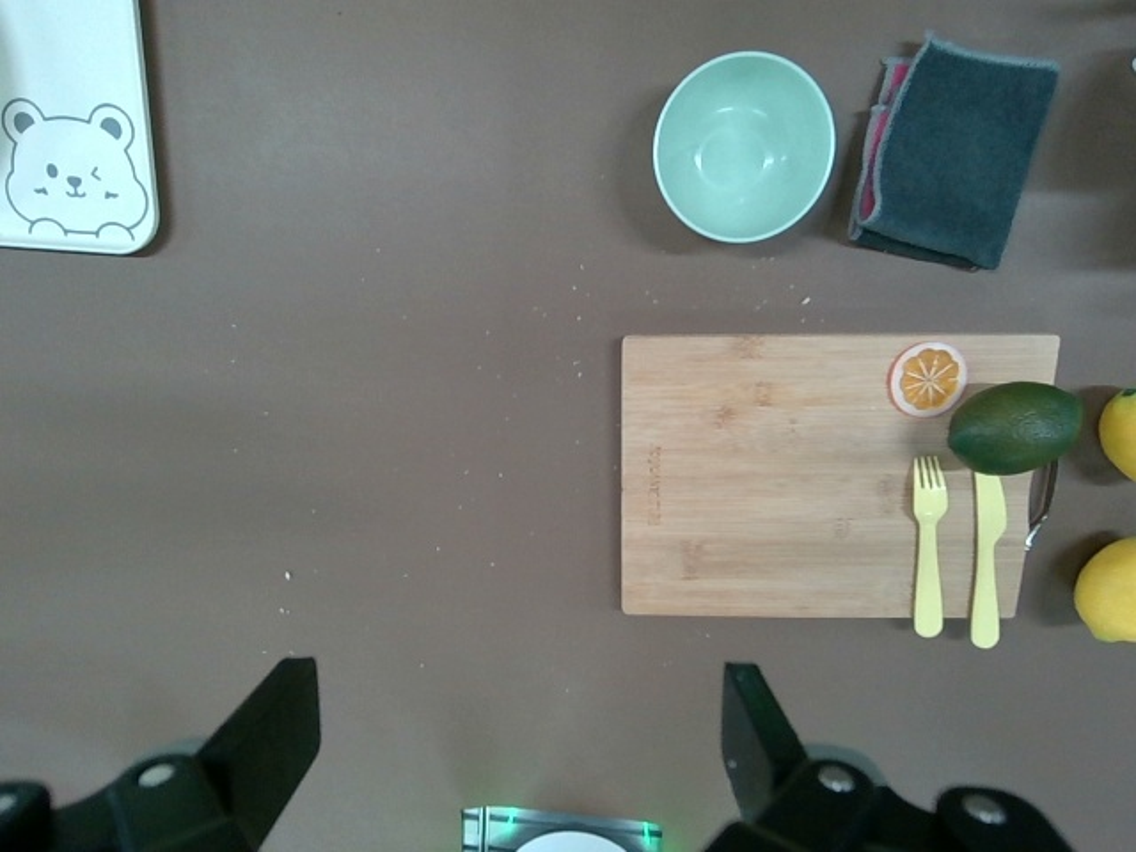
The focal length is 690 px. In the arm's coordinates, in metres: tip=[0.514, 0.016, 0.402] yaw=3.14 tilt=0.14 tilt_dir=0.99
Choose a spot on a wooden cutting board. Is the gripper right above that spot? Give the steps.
Wooden cutting board: at (771, 448)
Where the gripper would land: (591, 389)
Error right in the picture ≈ 0.143 m
Error up in the picture ≈ -0.045 m
Picture right, in the arm's axes = (cos(yaw), sin(yaw)) = (cos(3.14), sin(3.14)) = (-1.000, 0.002)
Picture up, in the arm's axes = (-sin(yaw), cos(yaw)) = (-0.002, -1.000)
Move = error right * picture right + error up * picture up = 0.143 * (-1.000, 0.002) + (-0.045) * (-0.002, -1.000) = (-0.143, 0.045) m
Goal = tip + move = (0.514, 0.016) + (-0.143, 0.045) = (0.371, 0.061) m
Length of the move = sqrt((-0.143)^2 + 0.045^2) = 0.150 m
Lined up (within 0.02 m)? 0.150 >= 0.02, so no
